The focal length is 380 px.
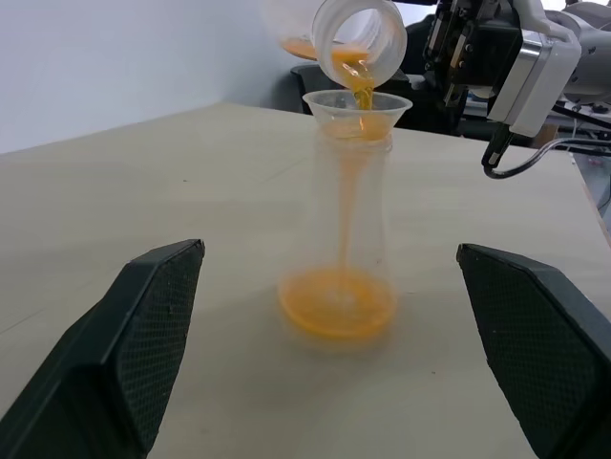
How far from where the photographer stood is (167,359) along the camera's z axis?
75 mm

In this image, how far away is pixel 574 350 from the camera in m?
0.061

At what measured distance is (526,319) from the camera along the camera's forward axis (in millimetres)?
73

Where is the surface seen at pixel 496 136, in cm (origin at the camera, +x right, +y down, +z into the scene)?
(12.0, -6.0, 23.4)

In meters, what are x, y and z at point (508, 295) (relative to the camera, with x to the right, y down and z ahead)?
(0.043, 0.014, 0.079)

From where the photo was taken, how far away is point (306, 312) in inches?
10.53

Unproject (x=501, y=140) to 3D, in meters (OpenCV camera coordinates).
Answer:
(0.121, -0.056, 0.230)

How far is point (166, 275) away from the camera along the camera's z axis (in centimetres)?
7.6

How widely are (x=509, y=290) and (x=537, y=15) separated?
0.195 metres

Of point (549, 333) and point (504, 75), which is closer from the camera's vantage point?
point (549, 333)

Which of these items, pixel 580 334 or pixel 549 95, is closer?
pixel 580 334

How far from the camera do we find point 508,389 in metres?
0.078

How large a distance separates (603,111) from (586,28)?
88 millimetres

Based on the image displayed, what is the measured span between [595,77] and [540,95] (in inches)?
3.30

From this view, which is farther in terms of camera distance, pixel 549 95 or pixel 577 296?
pixel 549 95

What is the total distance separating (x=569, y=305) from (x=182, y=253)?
0.257ft

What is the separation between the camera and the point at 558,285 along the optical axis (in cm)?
7.0

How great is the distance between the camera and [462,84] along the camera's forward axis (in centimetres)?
21.2

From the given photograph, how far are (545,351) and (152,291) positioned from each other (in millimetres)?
73

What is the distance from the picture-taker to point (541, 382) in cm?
6.8
